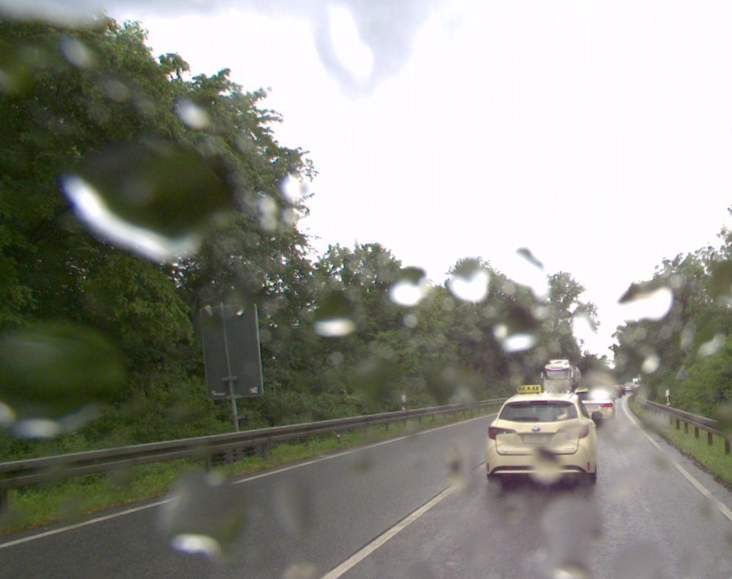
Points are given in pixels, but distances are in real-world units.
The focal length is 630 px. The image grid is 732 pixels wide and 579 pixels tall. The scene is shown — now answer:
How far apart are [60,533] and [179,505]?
1.66 m

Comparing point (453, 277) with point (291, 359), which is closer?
point (291, 359)

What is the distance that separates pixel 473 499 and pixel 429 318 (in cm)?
3541

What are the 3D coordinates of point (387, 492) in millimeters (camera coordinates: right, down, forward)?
(311, 2969, 9449)

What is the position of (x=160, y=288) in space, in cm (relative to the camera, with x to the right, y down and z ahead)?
(-404, 9, 1546)

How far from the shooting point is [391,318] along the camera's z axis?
37928mm

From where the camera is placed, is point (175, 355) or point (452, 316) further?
point (452, 316)

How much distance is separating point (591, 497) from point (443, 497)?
2107 millimetres

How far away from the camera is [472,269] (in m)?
58.2

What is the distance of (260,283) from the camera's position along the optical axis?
66.0 feet

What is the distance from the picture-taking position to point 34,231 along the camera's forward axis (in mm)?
16193

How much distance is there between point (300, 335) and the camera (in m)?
25.5

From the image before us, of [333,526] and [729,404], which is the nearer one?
[333,526]

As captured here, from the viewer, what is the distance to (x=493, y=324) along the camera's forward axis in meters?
54.9

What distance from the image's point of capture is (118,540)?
7.45 m

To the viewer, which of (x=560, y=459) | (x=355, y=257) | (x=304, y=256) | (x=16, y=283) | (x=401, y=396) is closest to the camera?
(x=560, y=459)

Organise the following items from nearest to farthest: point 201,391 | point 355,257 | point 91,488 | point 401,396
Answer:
point 91,488 → point 201,391 → point 401,396 → point 355,257

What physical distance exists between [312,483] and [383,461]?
2997 mm

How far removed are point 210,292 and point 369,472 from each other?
984 centimetres

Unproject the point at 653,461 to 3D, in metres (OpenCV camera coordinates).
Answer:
(5.58, 3.29, 11.29)

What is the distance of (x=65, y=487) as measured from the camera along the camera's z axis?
11.5 meters

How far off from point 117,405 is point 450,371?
3261 cm

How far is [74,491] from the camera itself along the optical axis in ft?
35.4
